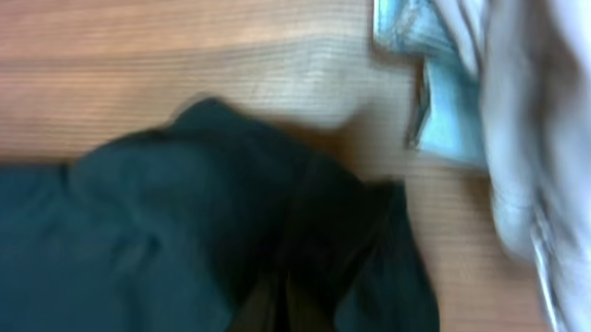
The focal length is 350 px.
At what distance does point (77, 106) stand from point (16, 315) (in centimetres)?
16.8

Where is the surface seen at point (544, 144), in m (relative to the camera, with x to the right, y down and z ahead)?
(0.074, -0.006, 0.107)

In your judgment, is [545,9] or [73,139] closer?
[545,9]

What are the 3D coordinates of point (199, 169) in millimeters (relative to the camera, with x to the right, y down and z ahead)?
(-56, 2, 205)

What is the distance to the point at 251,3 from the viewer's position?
191 millimetres

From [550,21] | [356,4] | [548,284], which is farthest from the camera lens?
[356,4]

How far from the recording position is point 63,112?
219mm

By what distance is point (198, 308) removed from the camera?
226 mm

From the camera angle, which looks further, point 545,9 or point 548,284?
point 548,284

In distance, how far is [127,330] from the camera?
239 millimetres

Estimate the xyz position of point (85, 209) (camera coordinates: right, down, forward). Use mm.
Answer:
(-140, 29, 228)

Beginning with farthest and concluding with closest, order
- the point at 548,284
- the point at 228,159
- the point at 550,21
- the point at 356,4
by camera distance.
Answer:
the point at 228,159
the point at 356,4
the point at 548,284
the point at 550,21

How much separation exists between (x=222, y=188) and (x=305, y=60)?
0.087 metres

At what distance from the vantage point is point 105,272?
0.777 feet

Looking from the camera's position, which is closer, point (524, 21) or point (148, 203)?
point (524, 21)

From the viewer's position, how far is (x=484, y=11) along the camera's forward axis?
0.375 feet

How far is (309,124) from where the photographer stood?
0.197m

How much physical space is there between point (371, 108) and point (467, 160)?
54 mm

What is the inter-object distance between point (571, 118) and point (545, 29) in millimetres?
24

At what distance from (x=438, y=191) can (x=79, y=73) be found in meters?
0.224

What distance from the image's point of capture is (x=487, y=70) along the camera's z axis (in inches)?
4.67

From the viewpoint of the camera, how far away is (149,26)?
0.202 meters

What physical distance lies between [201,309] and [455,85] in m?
0.195
